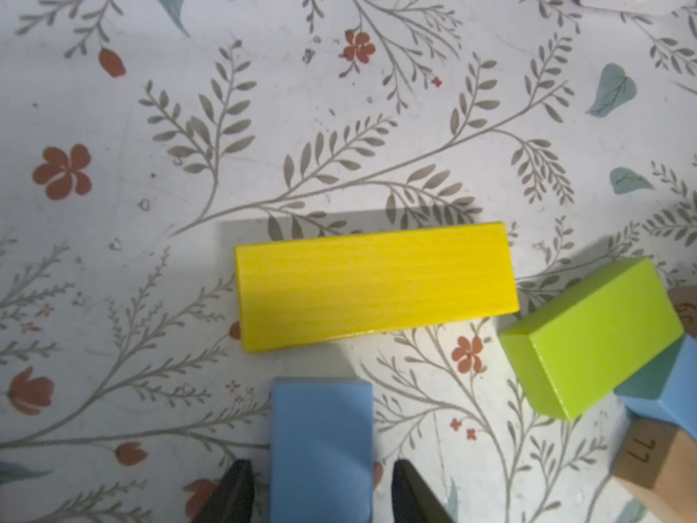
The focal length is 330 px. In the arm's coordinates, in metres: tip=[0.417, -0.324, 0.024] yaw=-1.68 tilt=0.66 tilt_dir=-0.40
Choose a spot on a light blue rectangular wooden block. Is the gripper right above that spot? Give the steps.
Light blue rectangular wooden block: pixel (321, 428)
Going straight down, the gripper lands at: (320, 474)
Error right in the image ≈ -0.002 m
Error up in the image ≈ 0.014 m
Image right, in the arm's axes = (cos(yaw), sin(yaw)) = (cos(-1.68), sin(-1.68)) = (-0.109, -0.994)
Image up, in the arm's axes = (-sin(yaw), cos(yaw)) = (0.994, -0.109)
Move = error right × image right + error up × image up = -0.002 × (-0.109, -0.994) + 0.014 × (0.994, -0.109) = (0.014, 0.000) m
New position = tip + move = (0.417, -0.324) + (0.014, 0.000) = (0.431, -0.324) m
Length of the move = √(0.014² + 0.000²) = 0.014 m
Lined up (within 0.02 m)? 0.014 < 0.02, so yes
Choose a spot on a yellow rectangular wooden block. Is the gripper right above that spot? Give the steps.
Yellow rectangular wooden block: pixel (375, 284)
Going straight down, the gripper lands at: (320, 474)
Error right in the image ≈ 0.015 m
Error up in the image ≈ 0.052 m
Image right, in the arm's axes = (cos(yaw), sin(yaw)) = (cos(-1.68), sin(-1.68)) = (-0.109, -0.994)
Image up, in the arm's axes = (-sin(yaw), cos(yaw)) = (0.994, -0.109)
Move = error right × image right + error up × image up = 0.015 × (-0.109, -0.994) + 0.052 × (0.994, -0.109) = (0.050, -0.021) m
New position = tip + move = (0.417, -0.324) + (0.050, -0.021) = (0.467, -0.345) m
Length of the move = √(0.050² + (-0.021)²) = 0.054 m
Lined up (within 0.02 m)? 0.054 ≥ 0.02, so no
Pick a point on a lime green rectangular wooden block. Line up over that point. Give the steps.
Lime green rectangular wooden block: pixel (591, 337)
Going straight down, the gripper lands at: (320, 474)
Error right in the image ≈ 0.093 m
Error up in the image ≈ 0.036 m
Image right, in the arm's axes = (cos(yaw), sin(yaw)) = (cos(-1.68), sin(-1.68)) = (-0.109, -0.994)
Image up, in the arm's axes = (-sin(yaw), cos(yaw)) = (0.994, -0.109)
Move = error right × image right + error up × image up = 0.093 × (-0.109, -0.994) + 0.036 × (0.994, -0.109) = (0.026, -0.096) m
New position = tip + move = (0.417, -0.324) + (0.026, -0.096) = (0.443, -0.420) m
Length of the move = √(0.026² + (-0.096)²) = 0.099 m
Lined up to begin with (within 0.02 m)? 0.099 ≥ 0.02, so no
